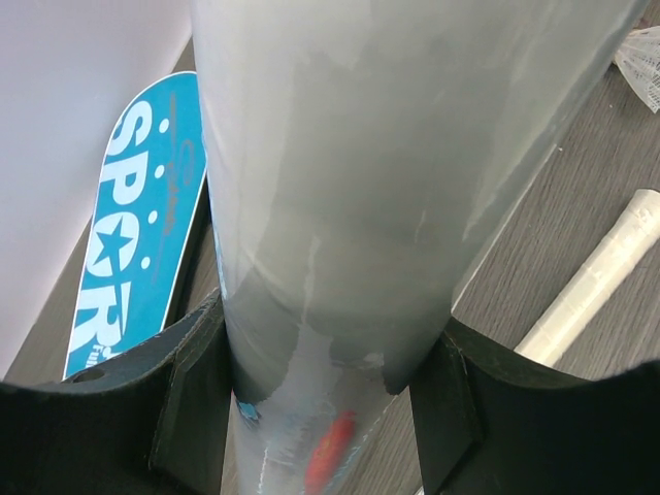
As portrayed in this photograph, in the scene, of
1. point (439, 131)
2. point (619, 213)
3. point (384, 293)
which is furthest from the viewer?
point (619, 213)

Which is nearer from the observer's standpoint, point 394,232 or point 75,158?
point 394,232

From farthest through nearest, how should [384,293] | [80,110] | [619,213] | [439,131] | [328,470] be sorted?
[80,110], [619,213], [328,470], [384,293], [439,131]

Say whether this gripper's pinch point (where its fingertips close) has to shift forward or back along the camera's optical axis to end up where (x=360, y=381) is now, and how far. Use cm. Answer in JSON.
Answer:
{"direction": "back", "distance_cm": 4.6}

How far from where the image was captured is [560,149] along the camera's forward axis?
329mm

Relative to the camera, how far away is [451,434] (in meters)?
0.090

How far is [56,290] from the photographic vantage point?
607 millimetres

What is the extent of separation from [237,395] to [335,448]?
3.6 cm

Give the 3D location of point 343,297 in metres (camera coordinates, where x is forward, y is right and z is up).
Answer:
(0.081, 0.003, -0.010)

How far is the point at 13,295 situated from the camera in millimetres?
606

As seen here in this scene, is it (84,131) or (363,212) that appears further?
(84,131)

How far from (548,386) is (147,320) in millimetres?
483

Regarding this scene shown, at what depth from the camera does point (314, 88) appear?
5.7cm

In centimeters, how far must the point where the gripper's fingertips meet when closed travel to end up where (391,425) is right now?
22.5

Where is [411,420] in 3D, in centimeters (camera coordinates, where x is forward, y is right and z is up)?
(32.3, 6.5, -13.6)

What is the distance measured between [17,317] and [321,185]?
2.439ft

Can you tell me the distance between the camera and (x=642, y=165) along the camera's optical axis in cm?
29.8

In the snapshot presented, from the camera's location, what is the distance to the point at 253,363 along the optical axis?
0.107 m

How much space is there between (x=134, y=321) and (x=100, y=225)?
0.573 ft

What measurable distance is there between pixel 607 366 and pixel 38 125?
27.82 inches

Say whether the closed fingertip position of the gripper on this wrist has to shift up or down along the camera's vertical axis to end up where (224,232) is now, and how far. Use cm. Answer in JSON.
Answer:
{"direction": "up", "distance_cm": 2.2}

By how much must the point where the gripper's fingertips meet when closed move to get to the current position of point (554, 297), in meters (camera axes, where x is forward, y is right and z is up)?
(0.151, 0.170, -0.017)

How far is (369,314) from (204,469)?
0.201ft

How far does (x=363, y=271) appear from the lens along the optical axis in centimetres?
7.7

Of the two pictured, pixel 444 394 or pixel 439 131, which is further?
pixel 444 394

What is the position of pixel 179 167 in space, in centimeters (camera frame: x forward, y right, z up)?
(52.1, -19.5, 10.6)

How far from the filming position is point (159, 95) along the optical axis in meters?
0.588
